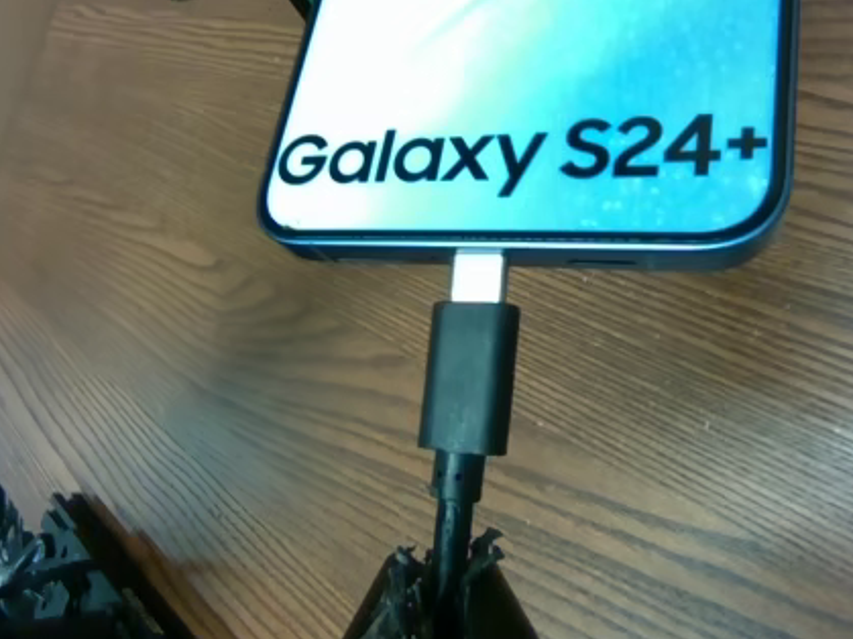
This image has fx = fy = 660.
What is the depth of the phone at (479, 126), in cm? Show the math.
Real span ≈ 7.3 cm
Edge pixels: (279, 126), (792, 126)
Span in pixels = 792 − 279 = 513 px
Distance = focal length × real span / span in pixels = 660 × 7.3 / 513 = 9.4 cm
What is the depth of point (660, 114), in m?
0.084
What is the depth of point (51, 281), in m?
0.588
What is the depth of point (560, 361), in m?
0.283
